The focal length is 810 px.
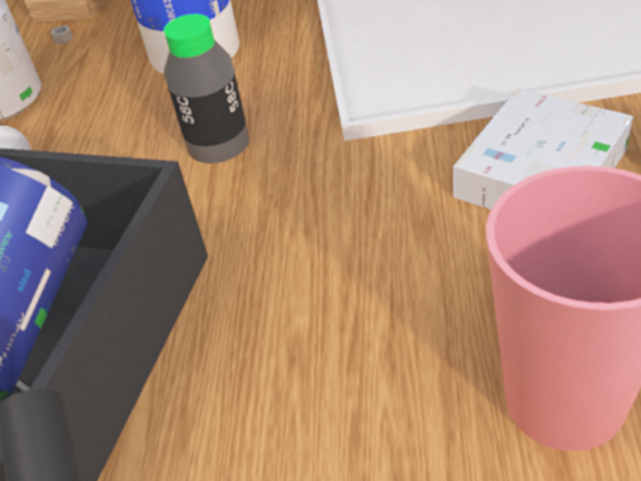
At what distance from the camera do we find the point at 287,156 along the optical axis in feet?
1.831

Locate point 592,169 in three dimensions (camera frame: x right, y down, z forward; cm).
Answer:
(11.2, -2.9, 34.0)

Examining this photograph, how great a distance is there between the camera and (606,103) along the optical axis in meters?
0.555

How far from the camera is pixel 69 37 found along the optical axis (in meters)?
0.715

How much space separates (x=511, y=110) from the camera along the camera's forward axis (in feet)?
1.706

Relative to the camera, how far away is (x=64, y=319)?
0.470m

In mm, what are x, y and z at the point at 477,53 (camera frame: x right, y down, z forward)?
(117, -139, 613)

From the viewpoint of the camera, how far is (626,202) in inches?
13.44

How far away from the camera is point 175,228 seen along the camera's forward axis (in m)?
0.450

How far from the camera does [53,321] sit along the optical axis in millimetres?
470

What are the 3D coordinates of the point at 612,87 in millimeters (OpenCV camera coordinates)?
(196, -103, 554)

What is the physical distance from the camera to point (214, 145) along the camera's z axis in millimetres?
553
